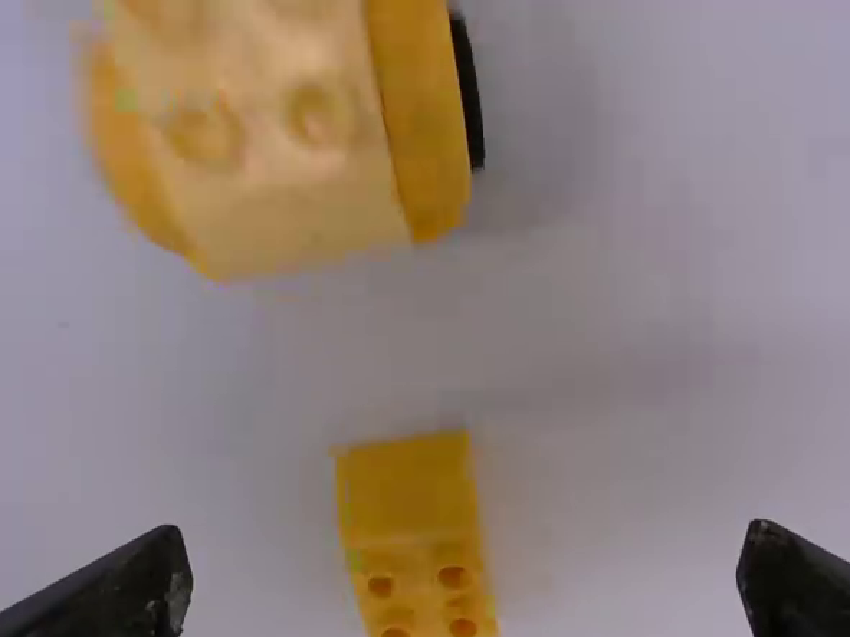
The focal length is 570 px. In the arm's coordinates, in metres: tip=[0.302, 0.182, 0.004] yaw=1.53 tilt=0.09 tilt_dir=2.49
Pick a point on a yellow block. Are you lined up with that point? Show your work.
Yellow block: pixel (417, 544)
Where the gripper would land: (456, 428)
Gap right in the image ≈ -0.009 m
Gap up in the image ≈ -0.015 m
Image right, in the arm's axes = (cos(yaw), sin(yaw)) = (cos(1.53), sin(1.53)) = (0.041, 0.999)
Image up, in the arm's axes = (-sin(yaw), cos(yaw)) = (-0.999, 0.041)
Move = gap right × image right + gap up × image up = -0.009 × (0.041, 0.999) + (-0.015) × (-0.999, 0.041) = (0.015, -0.010) m
New position = tip + move = (0.302, 0.182) + (0.015, -0.010) = (0.317, 0.172) m
Length of the move = √(0.015² + (-0.010)²) = 0.018 m
Lined up (within 0.02 m)? 0.018 < 0.02, so yes
